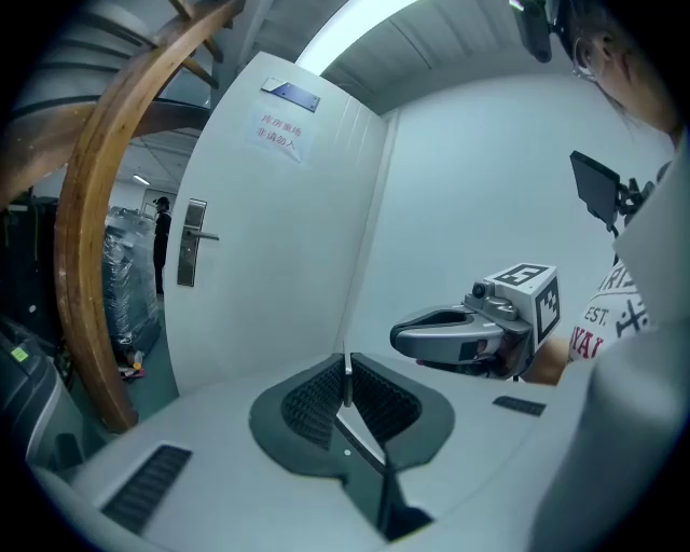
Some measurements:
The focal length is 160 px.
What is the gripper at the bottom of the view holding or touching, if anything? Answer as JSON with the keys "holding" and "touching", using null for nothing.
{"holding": null, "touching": null}

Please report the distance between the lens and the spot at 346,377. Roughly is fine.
approximately 10 cm

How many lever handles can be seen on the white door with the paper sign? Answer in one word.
One

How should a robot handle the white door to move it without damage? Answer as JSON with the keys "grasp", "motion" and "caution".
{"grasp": "hold the metal lever, not the paper sign", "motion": "swing the door slowly on its hinges", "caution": "keep clear of the person standing nearby and don't force it if it meets resistance"}

